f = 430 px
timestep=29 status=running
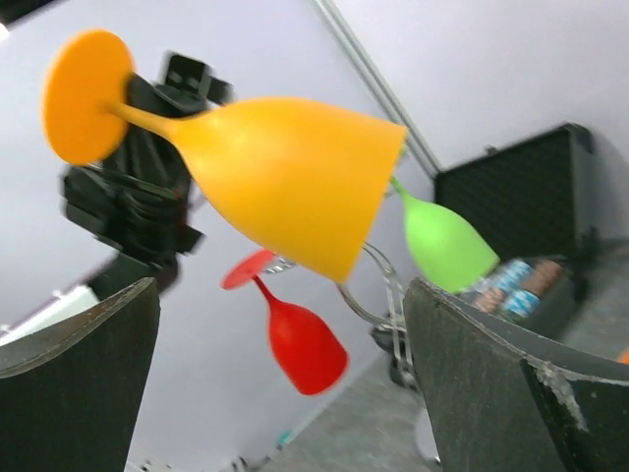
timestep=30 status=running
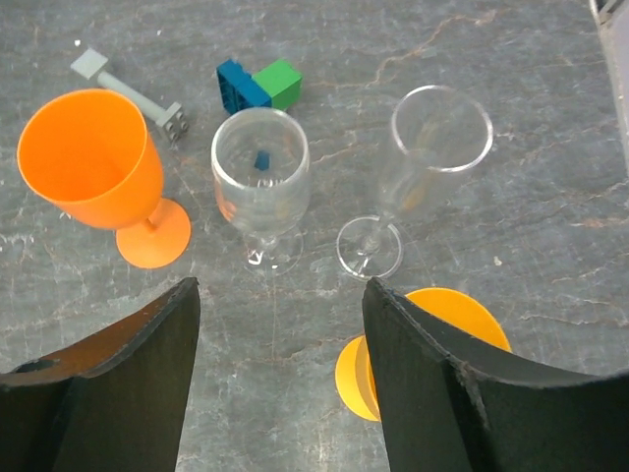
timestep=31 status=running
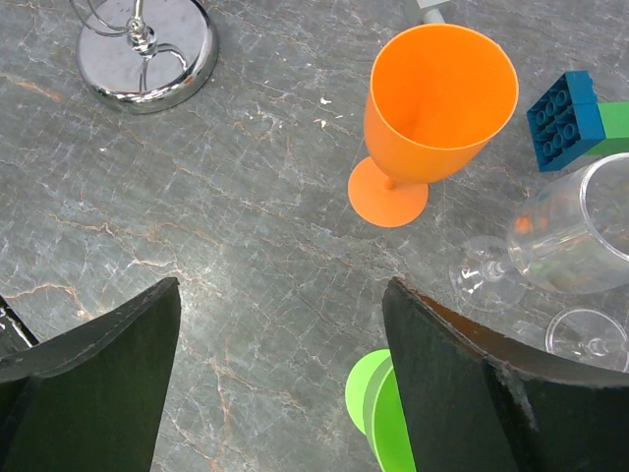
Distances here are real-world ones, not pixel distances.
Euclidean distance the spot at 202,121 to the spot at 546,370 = 40.3 cm
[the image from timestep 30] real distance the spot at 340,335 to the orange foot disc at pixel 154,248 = 19.8 cm
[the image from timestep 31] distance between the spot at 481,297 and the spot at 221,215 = 24.3 cm
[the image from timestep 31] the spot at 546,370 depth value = 7.3 cm
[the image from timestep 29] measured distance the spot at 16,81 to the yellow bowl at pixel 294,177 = 82.2 cm
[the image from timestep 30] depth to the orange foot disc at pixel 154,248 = 40.7 cm
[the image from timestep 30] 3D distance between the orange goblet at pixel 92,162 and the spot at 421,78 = 37.1 cm
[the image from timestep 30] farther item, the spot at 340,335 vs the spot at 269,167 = the spot at 340,335
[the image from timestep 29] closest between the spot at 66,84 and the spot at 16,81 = the spot at 66,84
